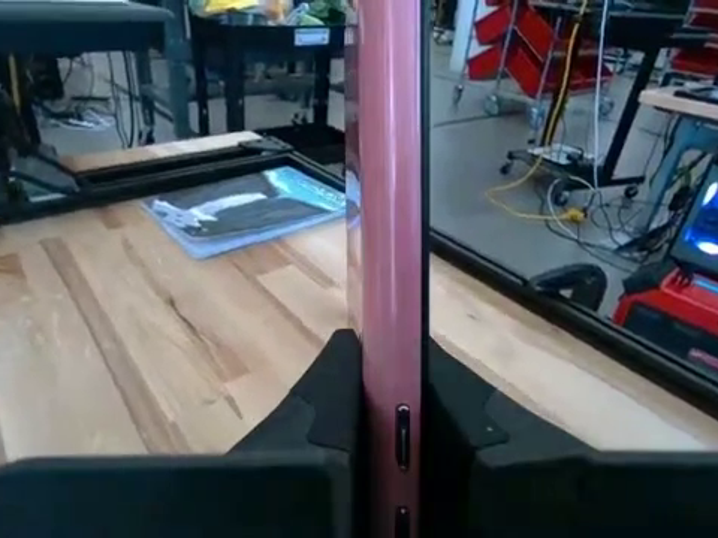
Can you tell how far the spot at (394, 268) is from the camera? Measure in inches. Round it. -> 3 inches
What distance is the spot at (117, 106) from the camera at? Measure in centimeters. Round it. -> 345 centimeters
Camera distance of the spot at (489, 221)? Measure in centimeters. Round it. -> 283 centimeters
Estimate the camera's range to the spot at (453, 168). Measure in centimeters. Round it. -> 359 centimeters
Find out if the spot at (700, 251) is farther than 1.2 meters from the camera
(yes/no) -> Yes
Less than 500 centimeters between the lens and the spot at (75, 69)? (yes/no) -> Yes
